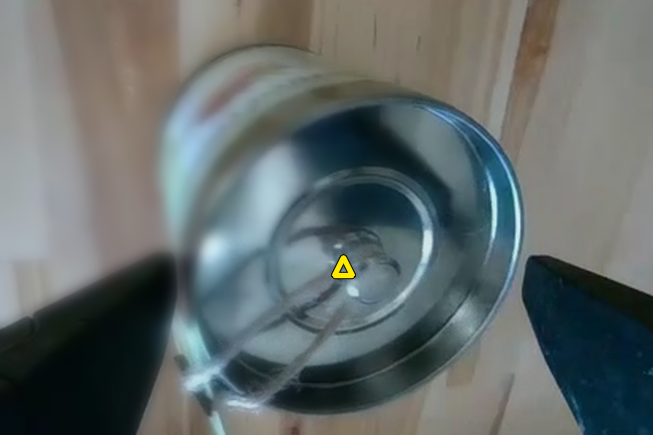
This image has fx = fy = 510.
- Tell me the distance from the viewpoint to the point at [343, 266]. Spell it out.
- Four inches.
